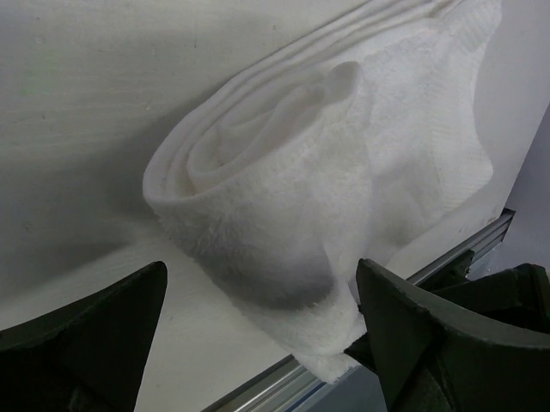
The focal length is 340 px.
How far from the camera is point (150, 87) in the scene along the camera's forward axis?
137mm

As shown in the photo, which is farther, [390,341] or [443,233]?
[443,233]

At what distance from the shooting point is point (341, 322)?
0.17 metres

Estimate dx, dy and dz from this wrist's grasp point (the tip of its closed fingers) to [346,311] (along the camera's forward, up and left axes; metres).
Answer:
(0.019, -0.027, -0.041)

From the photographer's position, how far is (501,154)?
0.49 meters

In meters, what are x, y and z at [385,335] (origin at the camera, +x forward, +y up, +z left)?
(0.111, -0.042, -0.035)

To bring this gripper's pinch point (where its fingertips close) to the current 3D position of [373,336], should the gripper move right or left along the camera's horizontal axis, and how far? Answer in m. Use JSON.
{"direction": "right", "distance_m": 0.043}

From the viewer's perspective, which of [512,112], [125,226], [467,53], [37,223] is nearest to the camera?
[37,223]

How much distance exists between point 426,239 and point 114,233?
37.7cm

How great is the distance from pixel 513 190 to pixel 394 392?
0.72 meters

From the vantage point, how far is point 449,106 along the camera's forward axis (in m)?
0.32

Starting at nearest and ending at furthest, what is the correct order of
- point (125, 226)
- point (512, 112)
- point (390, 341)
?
point (390, 341), point (125, 226), point (512, 112)

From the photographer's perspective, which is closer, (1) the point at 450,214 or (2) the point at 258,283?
(2) the point at 258,283

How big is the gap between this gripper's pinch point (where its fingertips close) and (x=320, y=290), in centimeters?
2.9

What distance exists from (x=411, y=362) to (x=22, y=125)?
146mm

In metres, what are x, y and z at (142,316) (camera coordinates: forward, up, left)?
(0.119, -0.038, 0.049)

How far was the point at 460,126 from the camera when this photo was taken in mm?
348

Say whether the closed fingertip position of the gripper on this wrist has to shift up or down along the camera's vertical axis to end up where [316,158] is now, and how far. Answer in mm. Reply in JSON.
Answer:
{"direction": "up", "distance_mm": 44}

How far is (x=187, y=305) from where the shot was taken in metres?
0.20

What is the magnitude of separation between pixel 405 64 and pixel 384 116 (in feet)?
0.13

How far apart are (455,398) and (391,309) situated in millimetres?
37

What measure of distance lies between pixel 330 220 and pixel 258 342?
0.17 m

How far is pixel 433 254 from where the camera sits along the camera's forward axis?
0.47m

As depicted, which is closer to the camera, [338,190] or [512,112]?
[338,190]

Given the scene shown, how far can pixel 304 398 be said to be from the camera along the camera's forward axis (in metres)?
0.36

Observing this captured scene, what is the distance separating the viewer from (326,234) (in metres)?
0.14

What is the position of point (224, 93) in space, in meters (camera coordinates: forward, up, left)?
(0.159, 0.055, 0.027)
